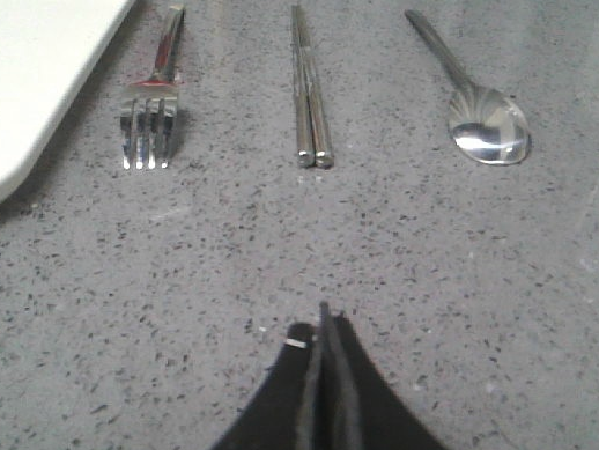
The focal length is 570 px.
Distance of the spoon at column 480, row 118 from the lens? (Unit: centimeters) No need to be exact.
Maybe 27 centimeters.
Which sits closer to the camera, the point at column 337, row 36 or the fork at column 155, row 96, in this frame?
The nearer one is the fork at column 155, row 96.
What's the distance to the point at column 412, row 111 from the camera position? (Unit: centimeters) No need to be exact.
Approximately 27 centimeters.
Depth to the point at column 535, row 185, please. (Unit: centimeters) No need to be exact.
It's about 23 centimeters away.
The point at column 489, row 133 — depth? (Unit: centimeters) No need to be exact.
Close to 26 centimeters.
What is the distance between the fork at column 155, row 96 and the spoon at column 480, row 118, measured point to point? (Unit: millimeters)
Just about 150 millimeters.
